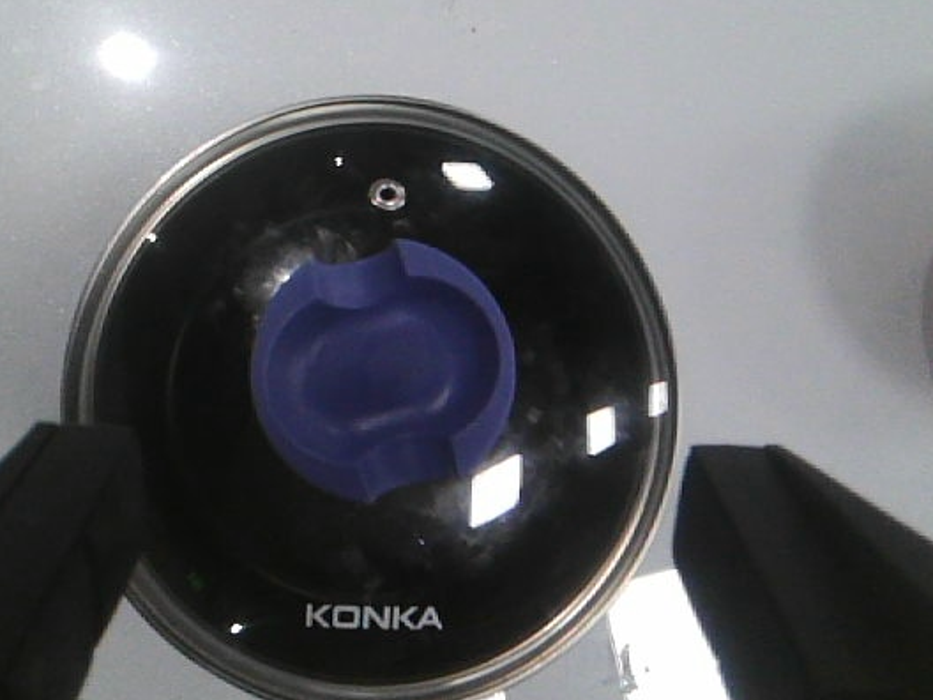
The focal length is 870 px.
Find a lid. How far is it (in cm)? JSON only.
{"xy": [377, 336], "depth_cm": 20.0}
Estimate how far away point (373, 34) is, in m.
0.35
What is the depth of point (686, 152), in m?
0.36
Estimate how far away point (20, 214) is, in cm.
32.9
